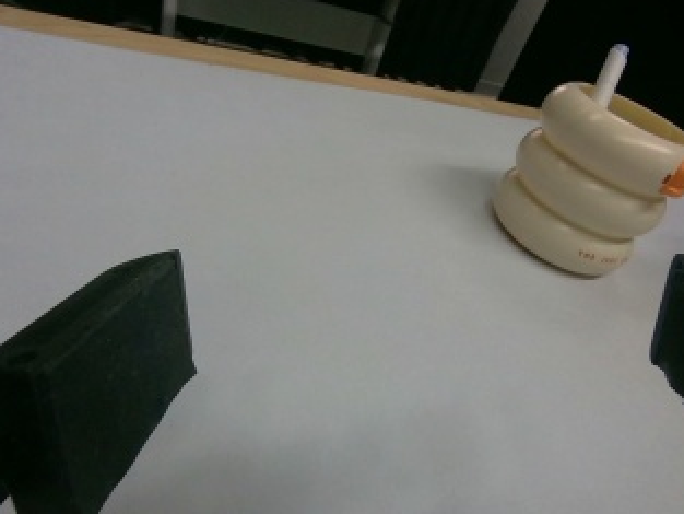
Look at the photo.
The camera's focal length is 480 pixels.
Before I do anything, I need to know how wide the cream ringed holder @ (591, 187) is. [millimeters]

Approximately 98mm.

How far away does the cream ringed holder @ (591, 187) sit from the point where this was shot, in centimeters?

Approximately 27.9cm.

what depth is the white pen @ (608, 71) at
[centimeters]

Approximately 28.6cm.

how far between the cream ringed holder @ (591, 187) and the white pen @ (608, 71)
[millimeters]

Approximately 73mm.

